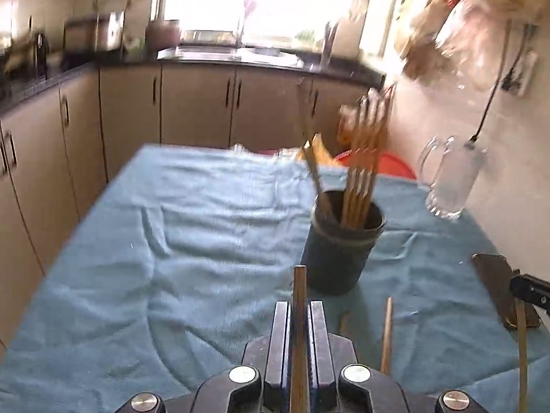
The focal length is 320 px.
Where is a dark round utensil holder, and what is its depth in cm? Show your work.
Position in the image: (334, 256)
Opposite edges: (309, 233), (368, 256)
Span in pixels = √((368 − 309)² + (256 − 233)²) = 63 px
Actual span ≈ 7.0 cm
Depth = focal length × actual span ÷ span in pixels = 320 × 7.0 ÷ 63 = 35.6 cm
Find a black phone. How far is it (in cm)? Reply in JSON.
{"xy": [493, 270], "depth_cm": 46.2}
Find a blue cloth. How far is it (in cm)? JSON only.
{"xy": [176, 270], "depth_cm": 35.7}
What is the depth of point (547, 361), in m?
0.318
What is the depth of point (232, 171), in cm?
57.6
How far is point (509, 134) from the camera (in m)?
0.622
